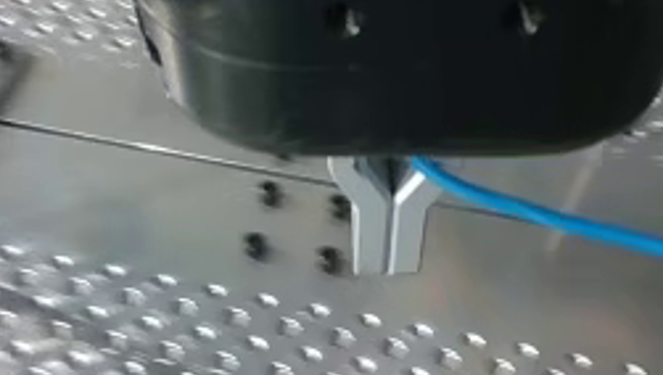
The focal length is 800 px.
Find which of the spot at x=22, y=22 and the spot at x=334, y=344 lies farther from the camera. spot at x=22, y=22
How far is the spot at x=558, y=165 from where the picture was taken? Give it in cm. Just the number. 37.9
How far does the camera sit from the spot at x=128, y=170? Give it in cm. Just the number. 34.7
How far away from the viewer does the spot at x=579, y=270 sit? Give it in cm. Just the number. 33.4
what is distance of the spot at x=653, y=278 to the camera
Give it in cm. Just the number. 33.5
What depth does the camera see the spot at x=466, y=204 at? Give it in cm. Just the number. 35.5
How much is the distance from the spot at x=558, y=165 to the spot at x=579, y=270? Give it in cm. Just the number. 6.3
